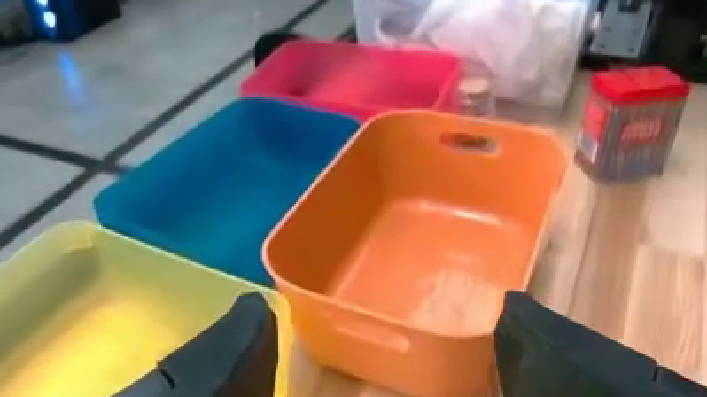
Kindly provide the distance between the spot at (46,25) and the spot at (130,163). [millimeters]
1715 mm.
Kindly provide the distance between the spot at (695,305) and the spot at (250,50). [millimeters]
2872 mm.
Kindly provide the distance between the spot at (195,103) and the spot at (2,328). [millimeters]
2301 mm.
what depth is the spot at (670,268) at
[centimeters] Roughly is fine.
41 cm.
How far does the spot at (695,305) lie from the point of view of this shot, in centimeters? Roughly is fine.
38 cm.
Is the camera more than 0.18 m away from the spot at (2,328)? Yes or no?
Yes.
